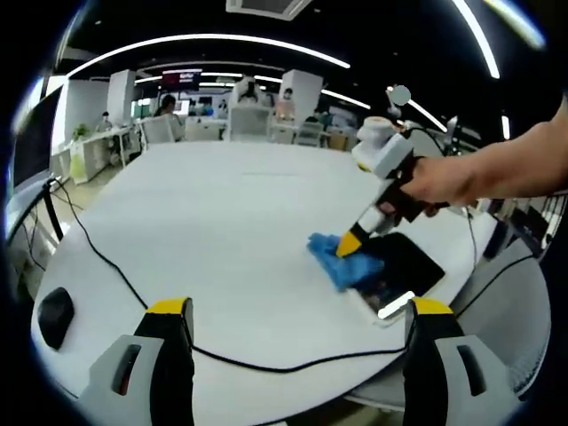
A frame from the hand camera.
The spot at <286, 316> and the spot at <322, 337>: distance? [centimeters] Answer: Around 4.9 cm
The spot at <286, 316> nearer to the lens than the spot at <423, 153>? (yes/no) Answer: Yes
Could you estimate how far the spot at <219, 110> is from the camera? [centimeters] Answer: Around 426.9 cm
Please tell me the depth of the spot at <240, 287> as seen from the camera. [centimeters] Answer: Around 22.2 cm
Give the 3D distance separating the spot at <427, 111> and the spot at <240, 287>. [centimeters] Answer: Around 580.2 cm
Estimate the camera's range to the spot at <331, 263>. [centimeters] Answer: Around 26.3 cm
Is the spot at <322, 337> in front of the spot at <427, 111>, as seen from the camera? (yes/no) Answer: Yes
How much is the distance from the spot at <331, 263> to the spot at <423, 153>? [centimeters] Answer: Around 144.5 cm
